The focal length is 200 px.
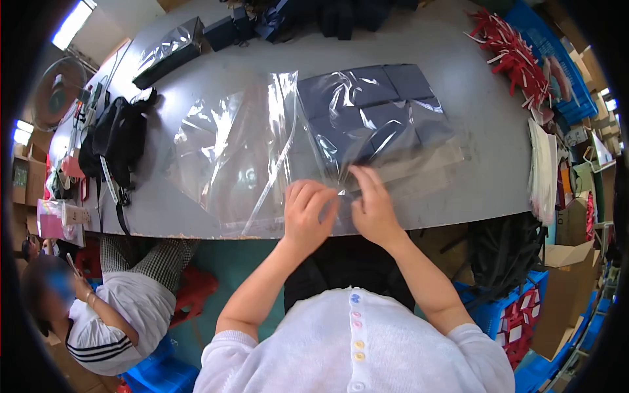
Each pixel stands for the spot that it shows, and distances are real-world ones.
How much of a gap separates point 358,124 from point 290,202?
174mm

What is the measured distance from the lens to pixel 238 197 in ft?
1.272

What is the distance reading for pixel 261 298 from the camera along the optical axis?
316 mm

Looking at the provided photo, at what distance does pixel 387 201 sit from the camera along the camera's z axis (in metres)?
0.315

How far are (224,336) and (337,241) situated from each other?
0.287 metres

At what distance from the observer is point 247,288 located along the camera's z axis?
12.50 inches

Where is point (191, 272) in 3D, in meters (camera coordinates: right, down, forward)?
(-0.692, 0.378, 0.852)

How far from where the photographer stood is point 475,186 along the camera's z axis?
0.396 meters

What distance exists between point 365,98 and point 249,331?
0.488m

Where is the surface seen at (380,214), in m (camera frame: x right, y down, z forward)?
(0.087, 0.021, 0.300)

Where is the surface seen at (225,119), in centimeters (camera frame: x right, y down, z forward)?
(-22.3, -18.5, 40.3)

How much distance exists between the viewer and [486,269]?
0.464 meters

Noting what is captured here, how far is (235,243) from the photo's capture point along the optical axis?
3.483 feet

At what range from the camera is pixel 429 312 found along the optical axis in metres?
0.314

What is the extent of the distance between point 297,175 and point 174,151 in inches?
13.30

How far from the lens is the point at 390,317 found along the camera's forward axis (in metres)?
0.237
